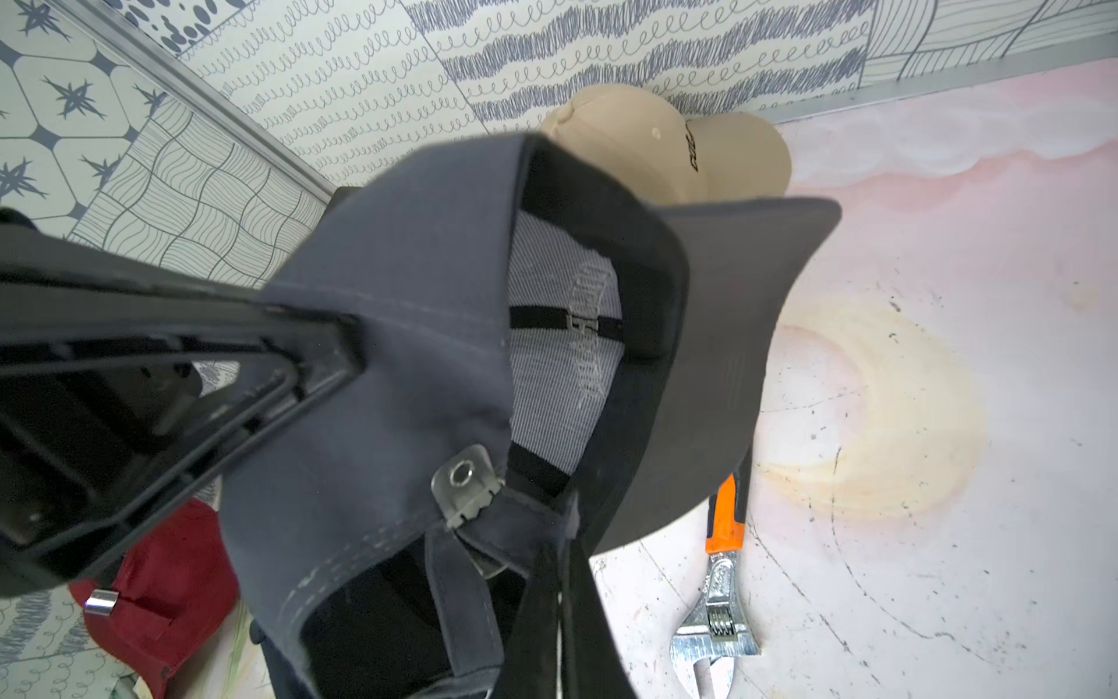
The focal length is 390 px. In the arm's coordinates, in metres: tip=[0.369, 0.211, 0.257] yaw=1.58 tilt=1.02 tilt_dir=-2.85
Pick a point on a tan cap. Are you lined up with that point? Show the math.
Tan cap: at (712, 158)
Where the gripper would land if it went straight down: (691, 568)
Offset right in the picture ≈ 0.077 m
Offset up in the picture ≈ 0.345 m
Picture right, in the arm's axes = (cos(yaw), sin(yaw)) = (cos(1.58), sin(1.58)) = (-0.009, 1.000)
Picture up, in the arm's axes = (-sin(yaw), cos(yaw)) = (-1.000, -0.009)
Move = offset right × picture right + offset up × picture up = 0.077 × (-0.009, 1.000) + 0.345 × (-1.000, -0.009) = (-0.346, 0.074) m
New position = tip + move = (0.369, 0.211) + (-0.346, 0.074) = (0.023, 0.285) m
Length of the move = √((-0.346)² + 0.074²) = 0.354 m
Lined up (within 0.02 m)? 0.354 ≥ 0.02, so no
